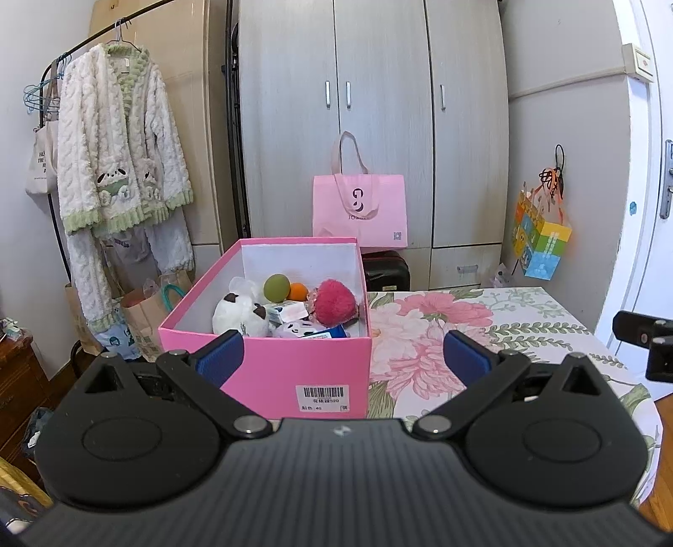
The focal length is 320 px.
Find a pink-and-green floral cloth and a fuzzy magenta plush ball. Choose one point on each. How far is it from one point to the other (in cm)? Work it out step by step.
Pink-and-green floral cloth: at (483, 323), depth ≈ 45.2 cm
Fuzzy magenta plush ball: at (335, 301), depth ≈ 42.2 cm
Offset in the image plane ≈ 23.5 cm
Depth offset = 45.2 - 42.2 = 3.0 cm
Total distance = √(offset in the image plane² + depth offset²) = √(23.5² + 3.0²) = 23.7 cm
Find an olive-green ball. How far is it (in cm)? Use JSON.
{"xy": [276, 287], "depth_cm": 46.2}
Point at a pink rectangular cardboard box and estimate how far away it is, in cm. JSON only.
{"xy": [268, 379], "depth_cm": 27.0}
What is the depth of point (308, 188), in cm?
109.9
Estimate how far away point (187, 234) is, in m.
1.210
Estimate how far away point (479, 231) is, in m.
1.208
